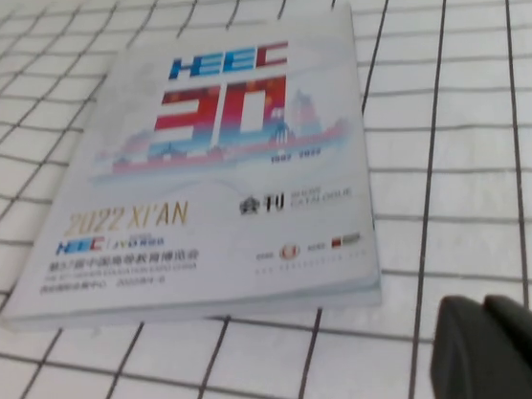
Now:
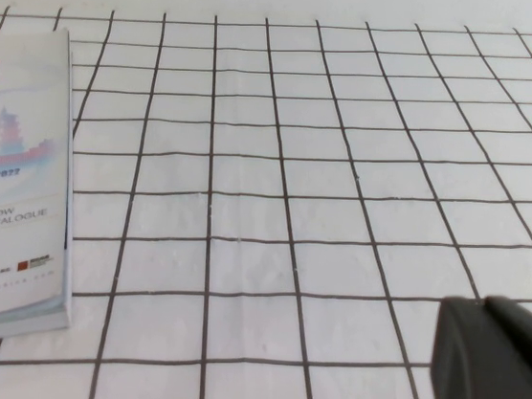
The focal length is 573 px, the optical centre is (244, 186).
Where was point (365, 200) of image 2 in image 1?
out of view
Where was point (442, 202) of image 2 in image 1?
out of view
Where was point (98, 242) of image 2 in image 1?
[399, 222]
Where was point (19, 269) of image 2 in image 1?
[333, 246]
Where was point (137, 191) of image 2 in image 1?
[434, 169]
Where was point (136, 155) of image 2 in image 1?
[429, 129]
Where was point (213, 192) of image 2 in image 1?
[522, 169]
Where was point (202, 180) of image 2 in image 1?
[507, 155]
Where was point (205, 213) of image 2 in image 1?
[514, 193]
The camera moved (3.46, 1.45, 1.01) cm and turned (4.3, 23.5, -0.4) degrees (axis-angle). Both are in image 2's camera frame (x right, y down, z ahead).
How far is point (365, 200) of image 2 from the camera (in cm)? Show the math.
In image 1: out of view, so can't triangulate
Depth ≈ 37.9 cm
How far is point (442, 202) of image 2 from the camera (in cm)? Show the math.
In image 1: out of view, so can't triangulate
Depth ≈ 38.1 cm
